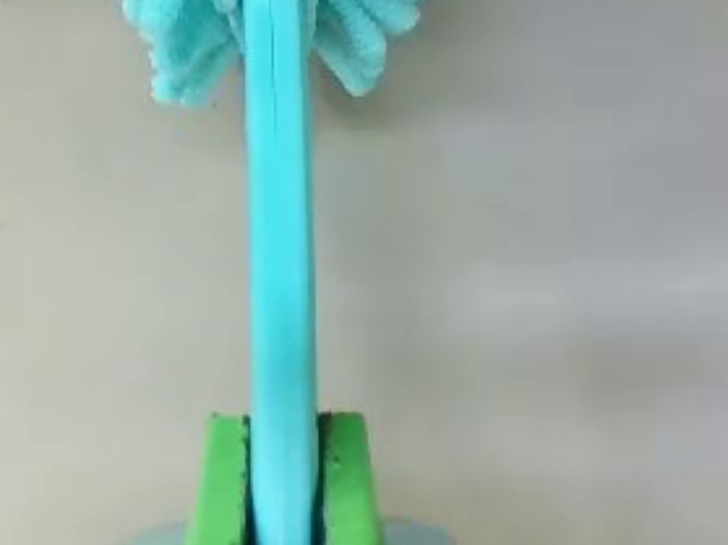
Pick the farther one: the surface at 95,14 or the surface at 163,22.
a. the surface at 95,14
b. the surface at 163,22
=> a.
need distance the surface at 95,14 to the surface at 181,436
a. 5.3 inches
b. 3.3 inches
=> a.
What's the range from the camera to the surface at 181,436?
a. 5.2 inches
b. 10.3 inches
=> b.
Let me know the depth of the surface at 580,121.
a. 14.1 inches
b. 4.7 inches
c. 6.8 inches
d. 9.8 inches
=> d.
